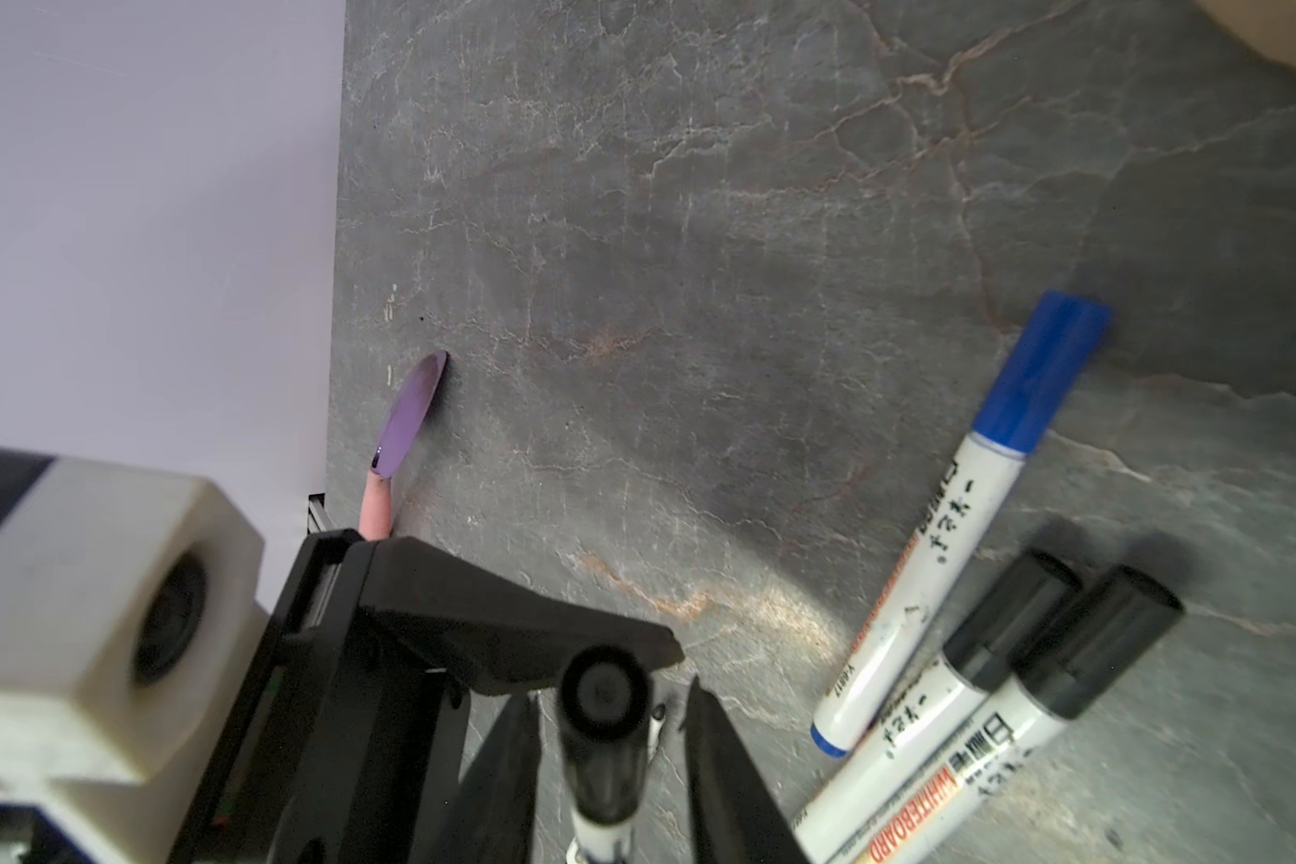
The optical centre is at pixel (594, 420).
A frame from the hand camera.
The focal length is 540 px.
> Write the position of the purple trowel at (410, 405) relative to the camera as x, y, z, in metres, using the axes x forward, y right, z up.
[0.378, -0.139, 0.005]
